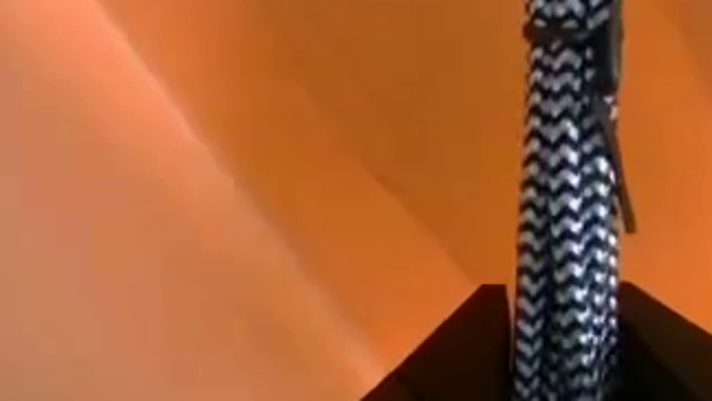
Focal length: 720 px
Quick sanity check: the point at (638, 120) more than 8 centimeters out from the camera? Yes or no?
Yes.
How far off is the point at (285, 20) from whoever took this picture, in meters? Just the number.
0.112
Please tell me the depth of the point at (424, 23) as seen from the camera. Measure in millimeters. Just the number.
108
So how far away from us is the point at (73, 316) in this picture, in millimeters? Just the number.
154
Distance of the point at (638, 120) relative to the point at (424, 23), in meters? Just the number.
0.037
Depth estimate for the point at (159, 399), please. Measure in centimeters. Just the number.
16.3
